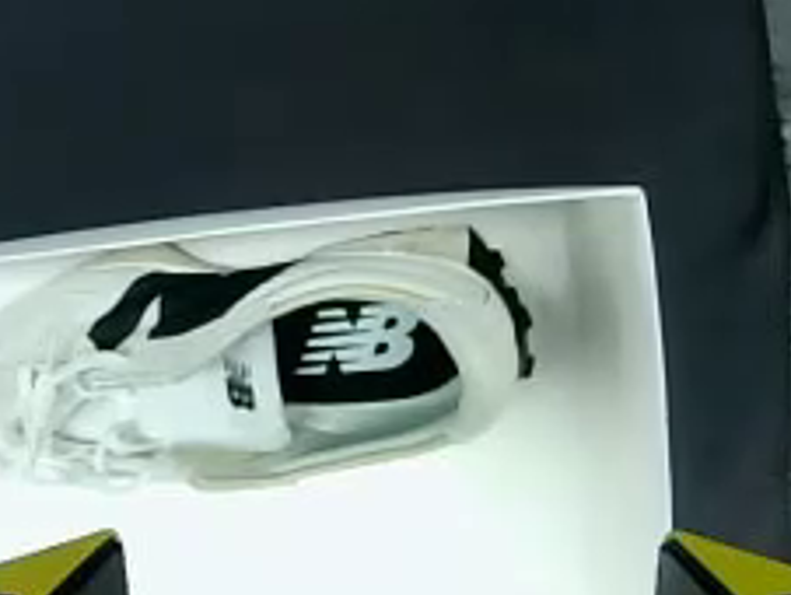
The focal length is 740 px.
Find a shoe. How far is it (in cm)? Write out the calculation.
Location: (159, 362)
Opposite edges: (233, 269), (247, 483)
Apparent size = sqrt((247 - 233)**2 + (483 - 269)**2) = 214 px
Real size ~ 8.8 cm
Depth = focal length * real size / apparent size = 740 * 8.8 / 214 = 30.4 cm
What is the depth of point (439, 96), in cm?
34.9
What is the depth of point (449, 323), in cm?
26.3
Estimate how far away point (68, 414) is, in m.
0.30
